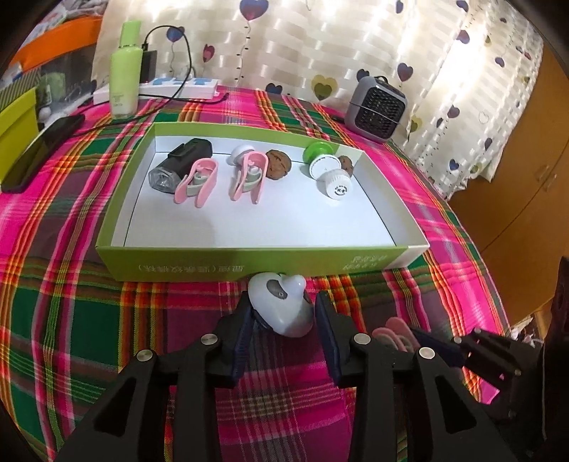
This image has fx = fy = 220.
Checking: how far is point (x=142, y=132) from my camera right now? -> 200 mm
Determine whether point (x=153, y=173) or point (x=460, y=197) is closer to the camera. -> point (x=153, y=173)
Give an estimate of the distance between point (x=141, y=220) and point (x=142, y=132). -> 152 mm
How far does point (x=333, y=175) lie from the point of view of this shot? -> 201 mm
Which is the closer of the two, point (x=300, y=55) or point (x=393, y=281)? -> point (x=393, y=281)
